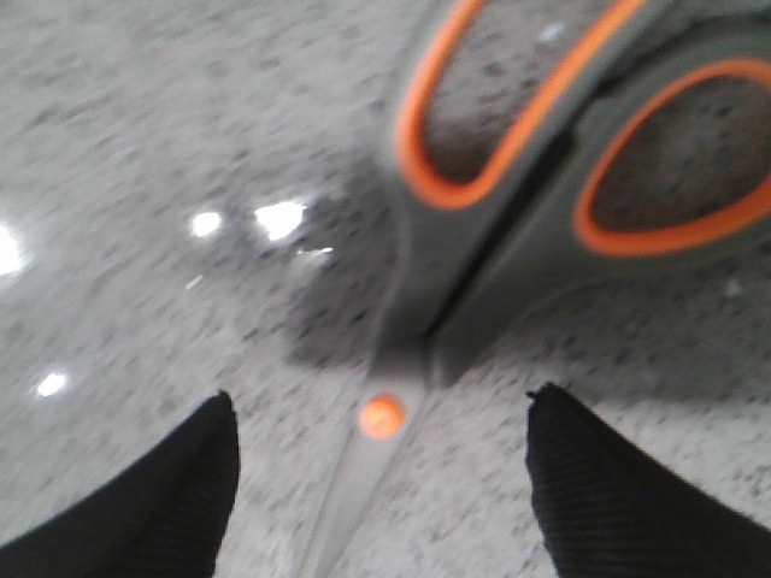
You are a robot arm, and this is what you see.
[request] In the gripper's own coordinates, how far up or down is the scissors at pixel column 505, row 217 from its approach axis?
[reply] 3.9 cm up
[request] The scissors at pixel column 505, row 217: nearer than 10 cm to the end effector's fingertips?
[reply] yes
